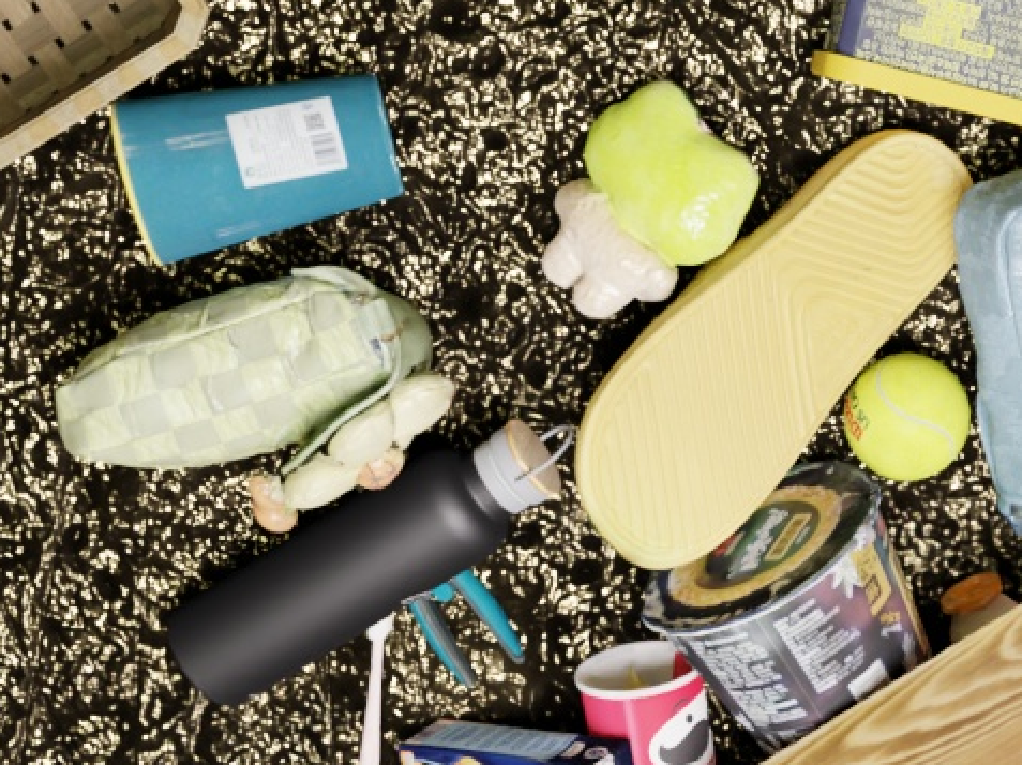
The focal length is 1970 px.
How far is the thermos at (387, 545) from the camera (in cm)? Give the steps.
Opposite edges: (179, 668), (548, 451)
Real span across the view ~ 21.6 cm
Span in pixels = sqrt((548 - 179)**2 + (668 - 451)**2) = 428 px
Depth = focal length * real span / span in pixels = 1970 * 21.6 / 428 = 99.4 cm
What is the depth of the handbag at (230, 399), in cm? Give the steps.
Opposite edges: (83, 460), (415, 308)
Real span across the view ~ 17.7 cm
Span in pixels = sqrt((415 - 83)**2 + (460 - 308)**2) = 365 px
Depth = focal length * real span / span in pixels = 1970 * 17.7 / 365 = 95.5 cm
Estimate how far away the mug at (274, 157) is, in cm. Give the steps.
Opposite edges: (125, 187), (389, 126)
Real span across the view ~ 12.9 cm
Span in pixels = sqrt((389 - 125)**2 + (187 - 126)**2) = 271 px
Depth = focal length * real span / span in pixels = 1970 * 12.9 / 271 = 93.8 cm
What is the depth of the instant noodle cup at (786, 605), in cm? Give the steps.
Opposite edges: (658, 635), (872, 479)
Real span across the view ~ 13.7 cm
Span in pixels = sqrt((872 - 658)**2 + (635 - 479)**2) = 265 px
Depth = focal length * real span / span in pixels = 1970 * 13.7 / 265 = 101.8 cm
